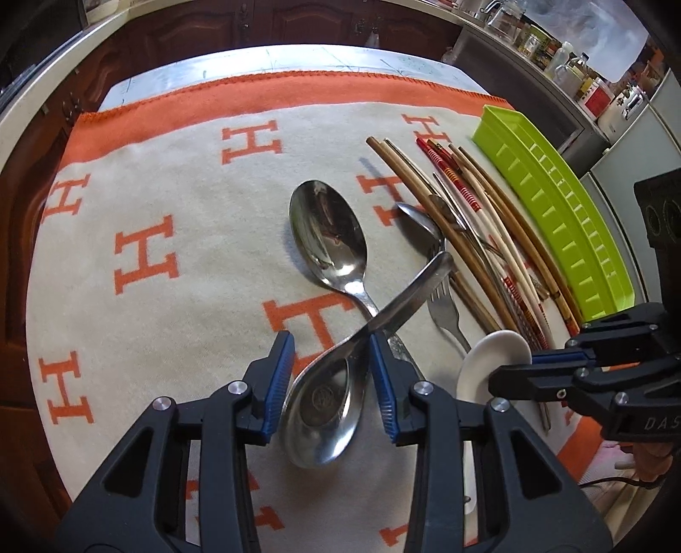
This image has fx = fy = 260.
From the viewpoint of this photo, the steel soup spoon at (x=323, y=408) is 4.1 in away.
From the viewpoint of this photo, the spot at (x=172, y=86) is 8.1 in away.
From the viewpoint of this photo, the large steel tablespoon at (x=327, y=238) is 5.2 in away.
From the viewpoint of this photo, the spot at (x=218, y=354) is 4.5 in away.
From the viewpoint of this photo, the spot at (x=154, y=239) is 5.1 in away.
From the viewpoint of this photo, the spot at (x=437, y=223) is 6.1 in away.
